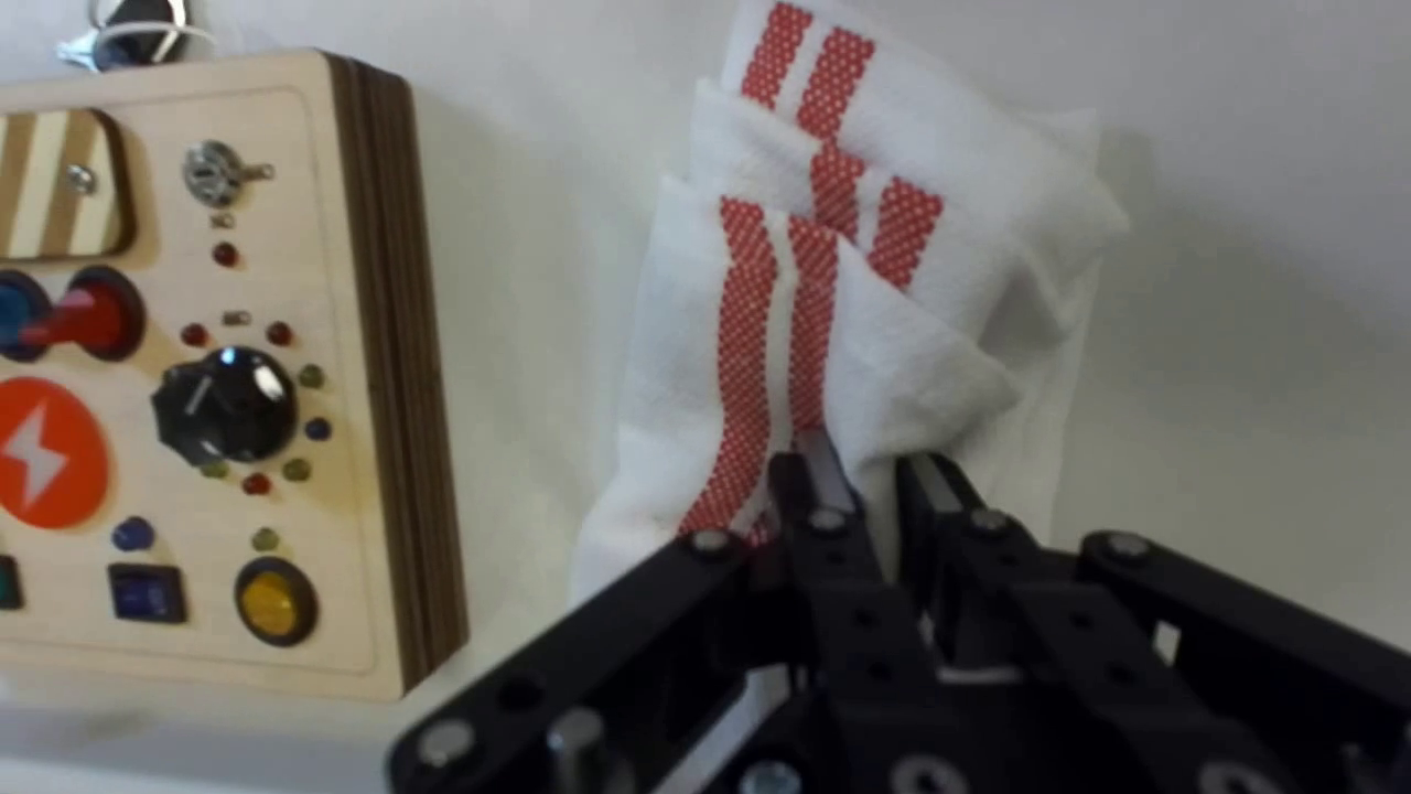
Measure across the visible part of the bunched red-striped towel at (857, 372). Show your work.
True size ≈ 7.1 cm
Edge pixels: (642, 274), (977, 427)
Apparent size = sqrt((977 - 642)^2 + (427 - 274)^2) = 368 px
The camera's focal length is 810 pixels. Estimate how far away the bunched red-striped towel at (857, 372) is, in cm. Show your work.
Distance from the camera = focal length * true size / apparent size = 810 * 7.1 / 368 = 15.6 cm
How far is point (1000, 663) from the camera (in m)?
0.109
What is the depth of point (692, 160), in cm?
15.8
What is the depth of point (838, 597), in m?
0.102
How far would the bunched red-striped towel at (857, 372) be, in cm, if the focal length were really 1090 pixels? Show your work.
Distance from the camera = focal length * true size / apparent size = 1090 * 7.1 / 368 = 21.0 cm
